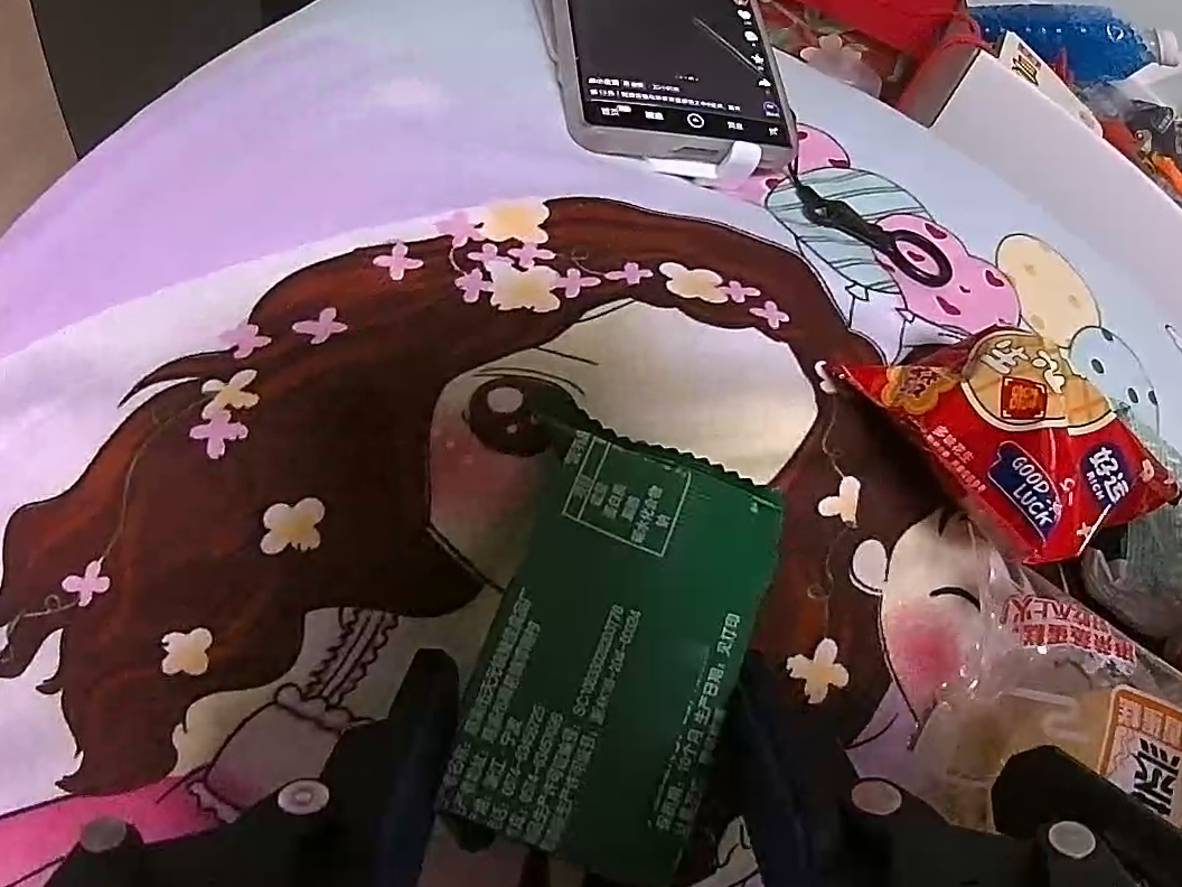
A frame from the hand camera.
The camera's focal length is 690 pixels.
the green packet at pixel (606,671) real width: 0.04 m.
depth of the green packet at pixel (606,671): 0.10 m.
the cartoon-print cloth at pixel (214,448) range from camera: 0.12 m.
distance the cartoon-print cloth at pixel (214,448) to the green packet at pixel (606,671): 0.09 m.
